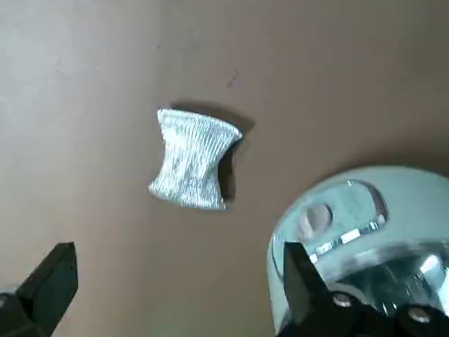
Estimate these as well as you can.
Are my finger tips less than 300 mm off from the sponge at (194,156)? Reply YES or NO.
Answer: YES
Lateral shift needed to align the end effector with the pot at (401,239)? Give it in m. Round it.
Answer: 0.16 m to the right or so.
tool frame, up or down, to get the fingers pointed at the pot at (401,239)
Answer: Go down.
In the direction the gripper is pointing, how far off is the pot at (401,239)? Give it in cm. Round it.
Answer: Around 11 cm to go.
